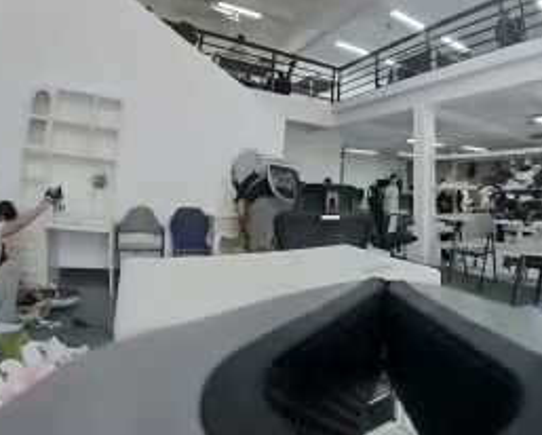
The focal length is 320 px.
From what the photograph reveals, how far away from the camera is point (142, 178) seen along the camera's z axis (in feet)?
11.603

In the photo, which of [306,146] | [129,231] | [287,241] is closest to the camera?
[287,241]

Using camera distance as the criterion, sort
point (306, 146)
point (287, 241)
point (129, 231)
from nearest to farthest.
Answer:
point (287, 241) < point (129, 231) < point (306, 146)

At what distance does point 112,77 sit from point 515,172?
4648mm

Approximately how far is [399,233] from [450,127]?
176.2 centimetres

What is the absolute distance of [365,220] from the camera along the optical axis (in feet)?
5.298

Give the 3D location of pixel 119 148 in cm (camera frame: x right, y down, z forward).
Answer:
(-161.2, -64.4, 335.8)

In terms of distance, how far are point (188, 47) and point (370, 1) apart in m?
3.292

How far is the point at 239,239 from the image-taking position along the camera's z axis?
3.866 metres

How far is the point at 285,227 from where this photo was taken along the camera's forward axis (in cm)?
157.8

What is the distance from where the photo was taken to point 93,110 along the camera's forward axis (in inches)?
124.48

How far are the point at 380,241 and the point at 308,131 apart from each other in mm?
2479

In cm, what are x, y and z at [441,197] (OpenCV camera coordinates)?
(224.0, -18.7, 385.3)

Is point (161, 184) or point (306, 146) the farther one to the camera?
point (306, 146)

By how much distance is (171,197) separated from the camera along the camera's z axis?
3.733 m

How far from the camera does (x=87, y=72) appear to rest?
304.4 centimetres

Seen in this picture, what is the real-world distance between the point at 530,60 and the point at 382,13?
310.3cm

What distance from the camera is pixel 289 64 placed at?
5.336 metres

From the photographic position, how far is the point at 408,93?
391.2 cm

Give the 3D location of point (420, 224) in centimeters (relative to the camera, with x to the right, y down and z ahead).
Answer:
(190.4, 16.3, 388.0)

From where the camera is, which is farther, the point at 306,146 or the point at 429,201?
the point at 306,146

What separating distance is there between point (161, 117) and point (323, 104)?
2.943 m
